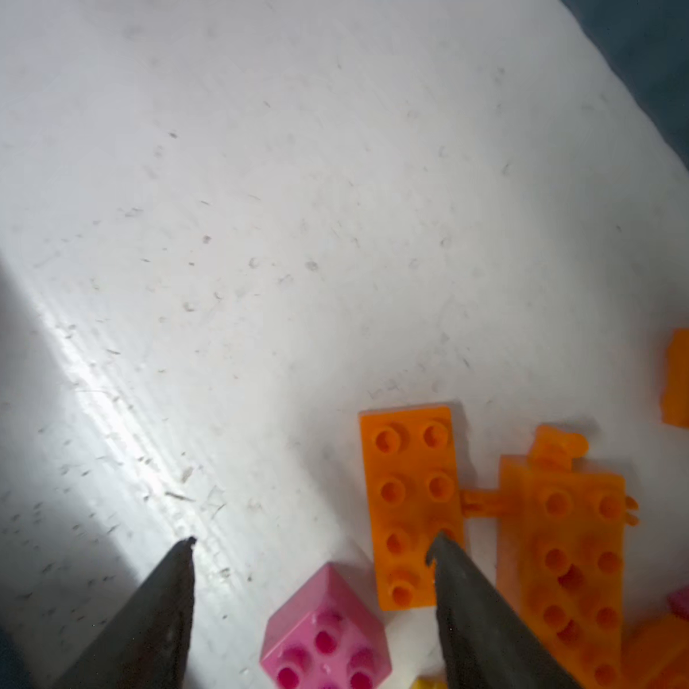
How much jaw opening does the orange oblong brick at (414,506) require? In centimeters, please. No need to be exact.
3
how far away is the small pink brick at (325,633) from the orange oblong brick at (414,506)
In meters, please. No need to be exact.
0.05
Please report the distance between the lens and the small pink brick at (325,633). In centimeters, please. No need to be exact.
13
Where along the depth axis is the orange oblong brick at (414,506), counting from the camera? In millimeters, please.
133
